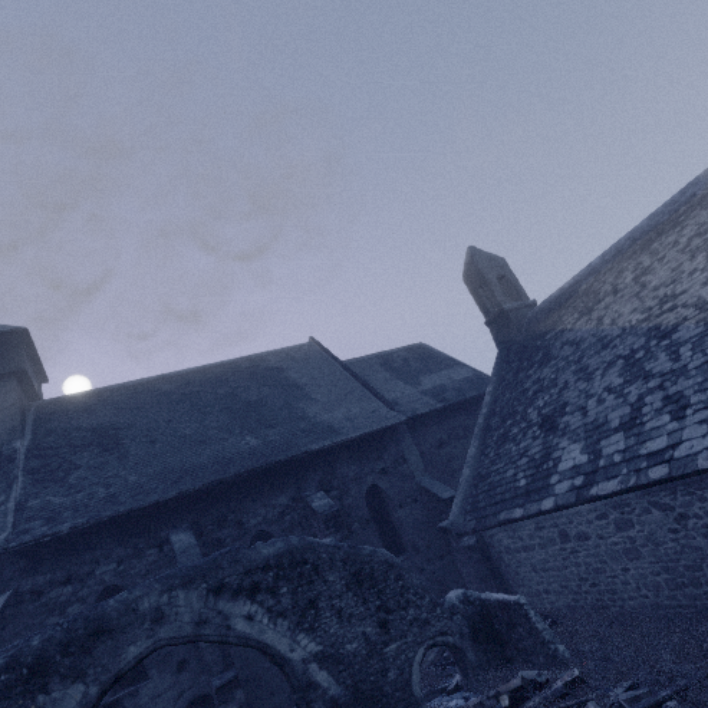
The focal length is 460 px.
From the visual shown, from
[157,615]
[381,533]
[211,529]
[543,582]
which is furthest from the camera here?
[381,533]

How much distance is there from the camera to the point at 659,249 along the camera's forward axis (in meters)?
13.2

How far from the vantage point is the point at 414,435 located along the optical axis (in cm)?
1853

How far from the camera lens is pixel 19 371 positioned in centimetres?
1632

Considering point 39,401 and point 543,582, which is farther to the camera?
point 39,401

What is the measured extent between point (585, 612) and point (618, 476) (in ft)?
11.9

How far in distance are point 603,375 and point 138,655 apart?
12.5 metres

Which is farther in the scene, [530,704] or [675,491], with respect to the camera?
[675,491]

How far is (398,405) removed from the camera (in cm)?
1936

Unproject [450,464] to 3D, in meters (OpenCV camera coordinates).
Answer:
(3.83, 4.46, 18.48)

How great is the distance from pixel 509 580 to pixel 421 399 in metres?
8.03

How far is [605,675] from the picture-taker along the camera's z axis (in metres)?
8.48

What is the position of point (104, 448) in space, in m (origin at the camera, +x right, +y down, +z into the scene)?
(-8.63, 3.29, 15.44)

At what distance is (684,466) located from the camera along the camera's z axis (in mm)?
8685

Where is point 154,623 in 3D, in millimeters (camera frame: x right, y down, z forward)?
(-3939, 5333, 8788)

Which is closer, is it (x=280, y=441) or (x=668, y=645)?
(x=668, y=645)

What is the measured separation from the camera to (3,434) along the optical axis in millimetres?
15243

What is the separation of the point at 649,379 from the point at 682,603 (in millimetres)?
4608

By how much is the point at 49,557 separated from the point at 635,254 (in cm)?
1886

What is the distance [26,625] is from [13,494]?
377 cm

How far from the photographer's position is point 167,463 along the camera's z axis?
15.0 meters

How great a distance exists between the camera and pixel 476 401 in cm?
2052

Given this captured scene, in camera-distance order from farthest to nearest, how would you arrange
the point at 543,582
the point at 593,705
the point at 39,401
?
the point at 39,401, the point at 543,582, the point at 593,705
